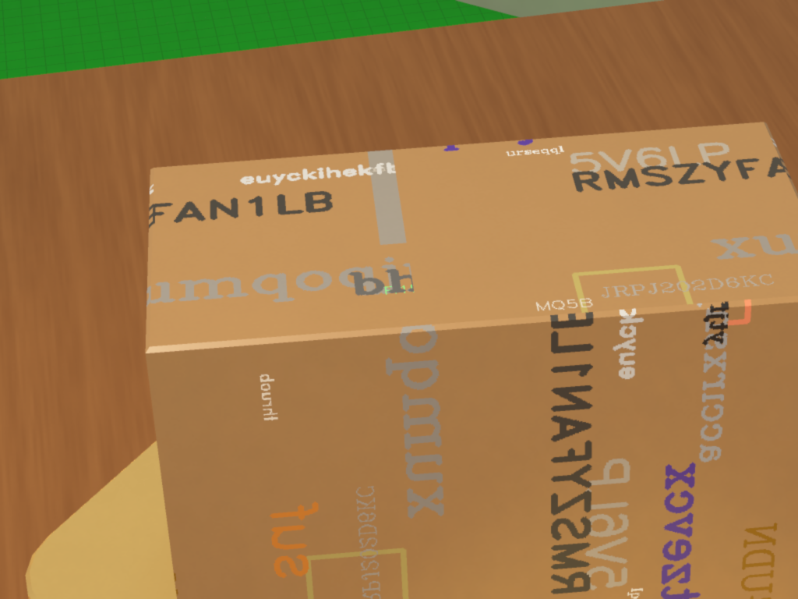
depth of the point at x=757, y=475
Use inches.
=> Its depth is about 16.0 in.
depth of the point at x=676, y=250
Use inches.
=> Its depth is about 15.7 in.
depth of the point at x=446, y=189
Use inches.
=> Its depth is about 16.6 in.
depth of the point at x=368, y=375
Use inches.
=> Its depth is about 15.3 in.
